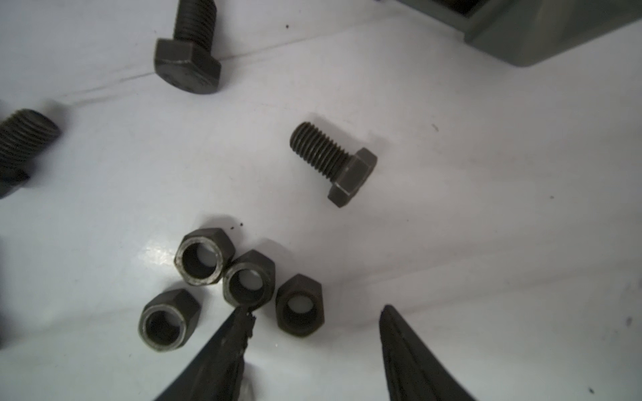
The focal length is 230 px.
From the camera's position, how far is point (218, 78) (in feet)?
0.29

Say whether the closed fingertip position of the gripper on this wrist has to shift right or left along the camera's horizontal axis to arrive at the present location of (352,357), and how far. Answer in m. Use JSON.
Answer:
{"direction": "right", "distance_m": 0.021}

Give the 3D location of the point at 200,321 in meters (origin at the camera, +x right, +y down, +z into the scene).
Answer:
(-0.054, 0.060, 0.108)

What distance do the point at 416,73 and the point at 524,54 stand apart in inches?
1.52

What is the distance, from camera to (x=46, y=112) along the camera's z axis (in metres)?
0.10

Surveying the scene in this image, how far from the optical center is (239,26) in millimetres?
97

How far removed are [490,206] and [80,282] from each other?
19.5cm

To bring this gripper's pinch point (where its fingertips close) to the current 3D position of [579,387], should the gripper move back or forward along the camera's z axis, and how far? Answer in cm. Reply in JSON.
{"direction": "forward", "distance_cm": 1.7}

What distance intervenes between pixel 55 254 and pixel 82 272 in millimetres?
14

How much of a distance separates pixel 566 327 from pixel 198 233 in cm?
17.9

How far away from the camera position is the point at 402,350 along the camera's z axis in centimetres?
7.2

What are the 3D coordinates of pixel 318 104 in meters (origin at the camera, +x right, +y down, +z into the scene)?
(0.003, -0.035, 0.100)

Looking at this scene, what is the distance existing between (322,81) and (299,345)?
11.7 centimetres

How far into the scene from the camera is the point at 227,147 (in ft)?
0.33

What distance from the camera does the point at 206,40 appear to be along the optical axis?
8.8 cm

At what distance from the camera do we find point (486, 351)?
0.11 meters

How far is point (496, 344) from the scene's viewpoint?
110 mm

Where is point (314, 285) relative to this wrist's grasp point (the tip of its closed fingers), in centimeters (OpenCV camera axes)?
(0.2, -1.0, 0.7)

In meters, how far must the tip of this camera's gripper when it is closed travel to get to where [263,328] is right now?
0.03

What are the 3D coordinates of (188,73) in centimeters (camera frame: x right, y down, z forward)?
(-4.5, -3.9, 8.2)

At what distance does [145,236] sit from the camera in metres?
0.10

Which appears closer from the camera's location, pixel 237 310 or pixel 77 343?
pixel 237 310

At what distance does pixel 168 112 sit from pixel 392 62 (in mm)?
101
